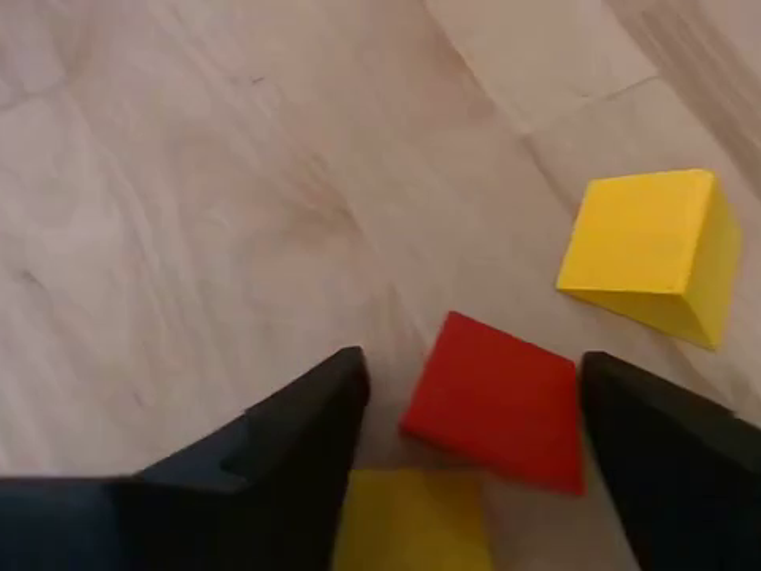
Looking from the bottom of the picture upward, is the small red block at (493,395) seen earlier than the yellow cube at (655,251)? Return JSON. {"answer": "yes"}
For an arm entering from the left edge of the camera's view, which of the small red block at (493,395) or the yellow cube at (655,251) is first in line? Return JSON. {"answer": "the small red block"}
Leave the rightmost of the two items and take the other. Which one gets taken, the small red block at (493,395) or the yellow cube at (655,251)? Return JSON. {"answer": "the small red block"}
